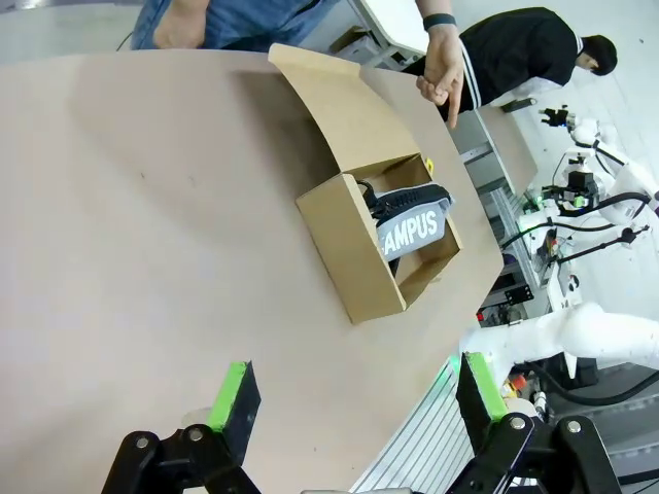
### How much distance separates the camera from the pouch at (412,225) in cm?
52.3

### The box at (350,257) is how far from the camera in cm?
45.8

### How far would I have to move to get from the pouch at (412,225) to the box at (350,257) in a straight line in cm?
12.1

### Along the viewing direction, how far away is point (554,297) in cm?
184.0

### From this vantage point, how far off is point (82,104) in cm?
30.5

### Tell me how far into the scene point (101,354) sits, measured from the camera. [cm]
26.7

